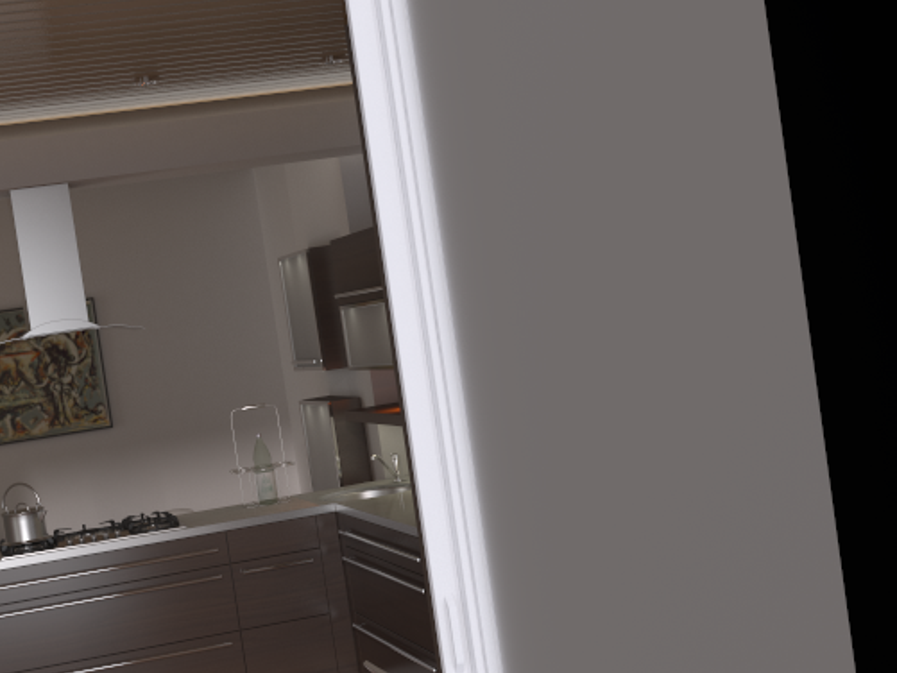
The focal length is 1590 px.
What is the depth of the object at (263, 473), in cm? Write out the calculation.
Edges: (257, 435), (269, 502)
Physical size ≈ 30.8 cm
Size in pixels = √((269 − 257)² + (502 − 435)²) = 68 px
Distance = focal length × physical size ÷ size in pixels = 1590 × 30.8 ÷ 68 = 720.2 cm
